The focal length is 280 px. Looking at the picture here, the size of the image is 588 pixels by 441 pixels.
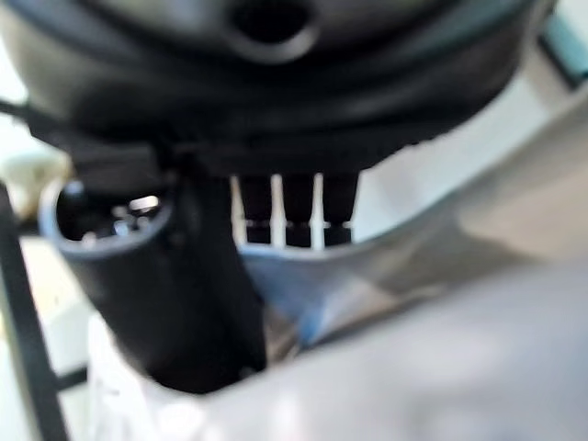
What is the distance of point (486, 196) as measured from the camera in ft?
0.340

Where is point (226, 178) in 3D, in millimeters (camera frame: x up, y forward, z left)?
(11, 60, 15)

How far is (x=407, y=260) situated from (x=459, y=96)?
6.3 cm

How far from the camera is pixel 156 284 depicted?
0.177 feet

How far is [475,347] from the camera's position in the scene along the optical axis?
0.067 meters

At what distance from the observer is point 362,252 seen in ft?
0.337

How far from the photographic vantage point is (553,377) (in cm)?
6.1

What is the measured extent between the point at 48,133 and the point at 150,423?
0.069 meters

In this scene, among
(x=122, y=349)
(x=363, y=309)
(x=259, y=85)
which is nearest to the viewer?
(x=259, y=85)

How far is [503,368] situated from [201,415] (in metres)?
0.072

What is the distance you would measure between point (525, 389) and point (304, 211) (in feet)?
0.298

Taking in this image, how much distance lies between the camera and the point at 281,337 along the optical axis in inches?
4.10

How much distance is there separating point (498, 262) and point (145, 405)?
0.119 meters

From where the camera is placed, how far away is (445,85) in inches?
1.93

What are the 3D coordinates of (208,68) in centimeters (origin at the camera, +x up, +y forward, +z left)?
(2.5, 4.2, 1.3)

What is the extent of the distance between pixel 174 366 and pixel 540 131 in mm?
144

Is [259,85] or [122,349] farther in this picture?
[122,349]

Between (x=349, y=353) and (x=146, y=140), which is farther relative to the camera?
(x=349, y=353)

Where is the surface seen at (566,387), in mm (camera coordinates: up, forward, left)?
(-36, 60, -61)

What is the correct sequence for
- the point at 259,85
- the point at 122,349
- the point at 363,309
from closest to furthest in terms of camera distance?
the point at 259,85 → the point at 122,349 → the point at 363,309

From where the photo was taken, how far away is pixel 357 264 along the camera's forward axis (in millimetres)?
102

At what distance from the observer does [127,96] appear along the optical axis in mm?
44

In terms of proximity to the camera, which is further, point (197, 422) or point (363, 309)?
point (363, 309)
